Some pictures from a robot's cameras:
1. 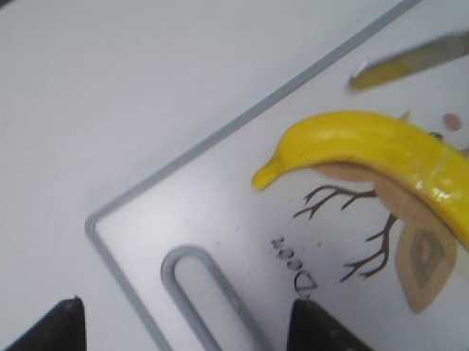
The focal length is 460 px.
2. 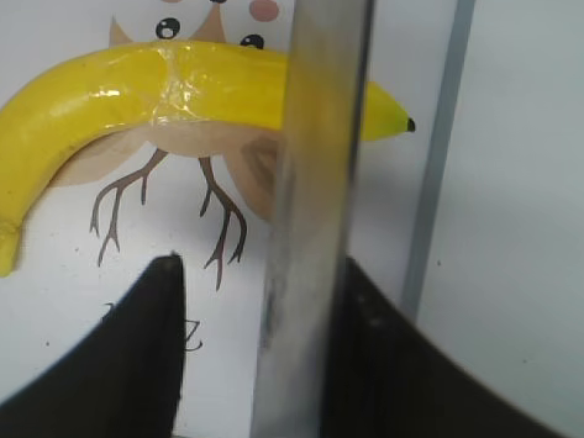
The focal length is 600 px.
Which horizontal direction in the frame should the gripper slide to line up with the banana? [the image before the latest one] Right.
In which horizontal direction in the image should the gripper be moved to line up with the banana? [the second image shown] Left.
